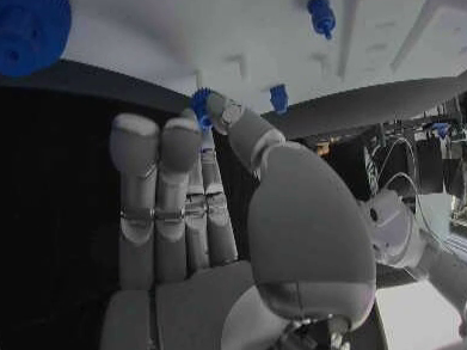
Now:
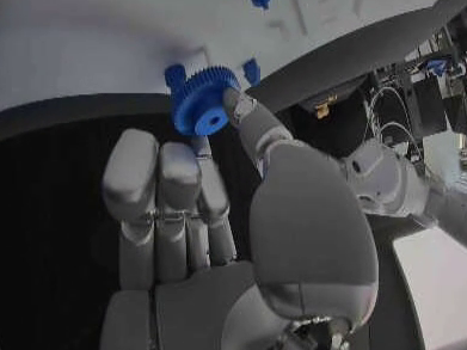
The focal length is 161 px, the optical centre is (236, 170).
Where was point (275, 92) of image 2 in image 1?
[291, 122]
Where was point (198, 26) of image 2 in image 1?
[245, 32]
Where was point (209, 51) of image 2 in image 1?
[246, 64]
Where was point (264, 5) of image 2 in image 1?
[327, 33]
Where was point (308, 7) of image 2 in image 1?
[356, 51]
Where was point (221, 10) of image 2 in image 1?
[275, 23]
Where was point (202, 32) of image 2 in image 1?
[246, 40]
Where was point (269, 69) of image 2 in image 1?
[294, 100]
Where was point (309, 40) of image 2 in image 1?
[343, 81]
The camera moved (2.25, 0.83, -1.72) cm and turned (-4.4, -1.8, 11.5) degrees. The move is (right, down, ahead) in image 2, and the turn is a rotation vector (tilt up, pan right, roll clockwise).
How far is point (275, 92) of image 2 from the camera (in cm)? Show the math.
In image 1: (291, 122)
Lens distortion: too large to triangulate
Depth by eye ≈ 37.7 cm
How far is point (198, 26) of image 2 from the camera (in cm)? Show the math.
In image 1: (245, 32)
Lens distortion: too large to triangulate
Depth by eye ≈ 10.5 cm
